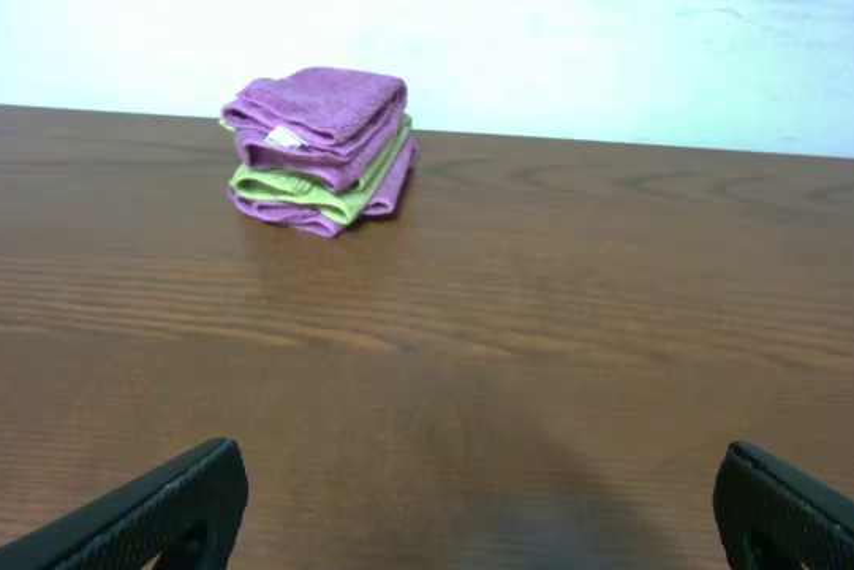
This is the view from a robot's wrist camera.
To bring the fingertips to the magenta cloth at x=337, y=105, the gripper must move 109 mm to the left, 23 mm up and 347 mm forward.
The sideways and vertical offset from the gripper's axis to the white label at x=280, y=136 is 138 mm to the left and 8 mm up.
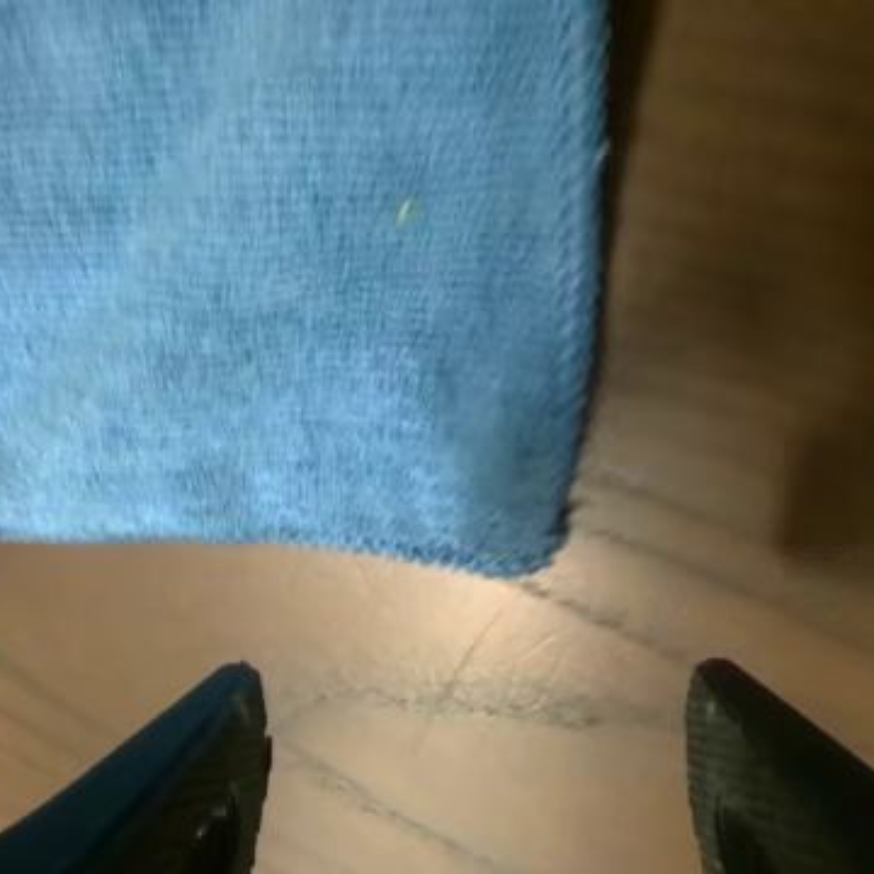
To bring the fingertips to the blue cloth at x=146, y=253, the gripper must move 50 mm to the left, 46 mm up and 50 mm forward.
